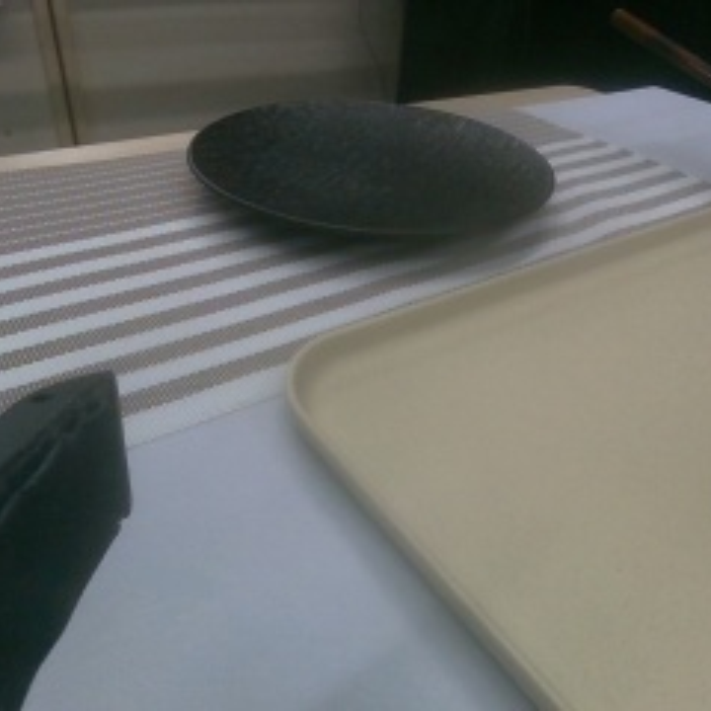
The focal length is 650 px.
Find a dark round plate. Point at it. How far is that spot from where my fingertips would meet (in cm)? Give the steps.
Where the fingertips would meet: at (413, 398), depth ~ 11.4 cm
Dark round plate: at (351, 167), depth ~ 39.3 cm
Forward = object depth - fingertip depth = 39.3 - 11.4 = 27.9 cm
Right of the fingertips ~ -1.4 cm
Down from the fingertips ~ -12.3 cm
Distance = sqrt(forward**2 + right**2 + down**2) = sqrt(27.9**2 + (-1.4)**2 + (-12.3)**2) = 30.5 cm
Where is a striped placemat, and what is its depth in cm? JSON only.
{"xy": [111, 274], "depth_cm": 29.0}
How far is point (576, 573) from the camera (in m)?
0.178
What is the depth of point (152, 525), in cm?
18.3
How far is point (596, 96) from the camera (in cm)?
60.8
